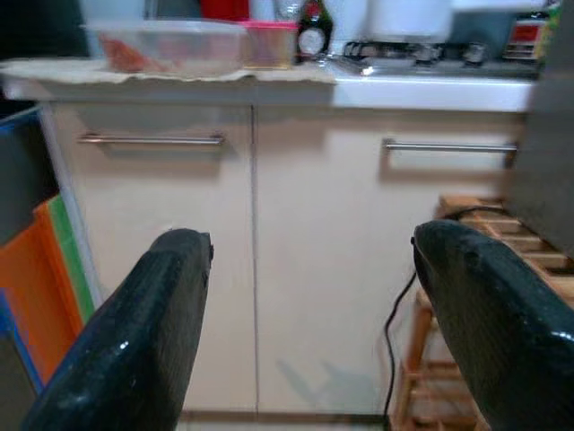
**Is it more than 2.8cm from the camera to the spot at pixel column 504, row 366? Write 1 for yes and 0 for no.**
1

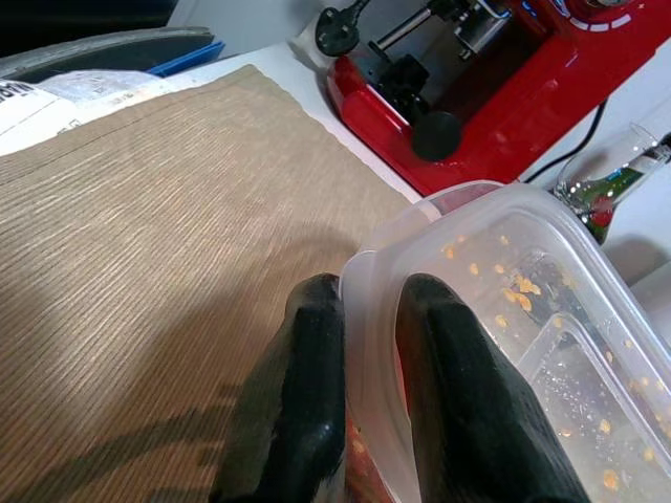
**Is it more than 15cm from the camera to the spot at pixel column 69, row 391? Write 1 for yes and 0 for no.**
0

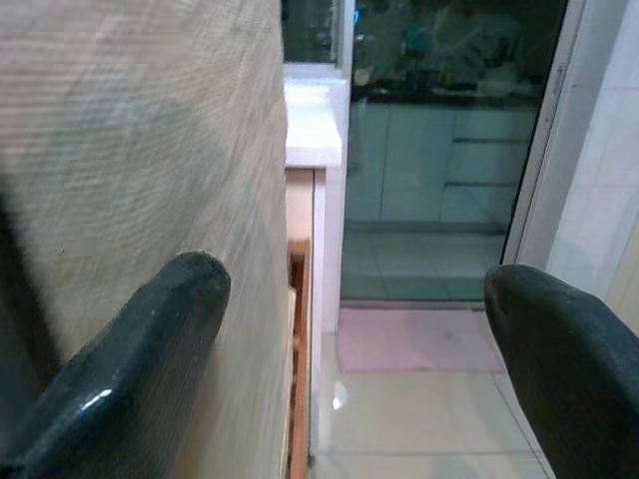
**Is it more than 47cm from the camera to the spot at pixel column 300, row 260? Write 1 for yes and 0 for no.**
1

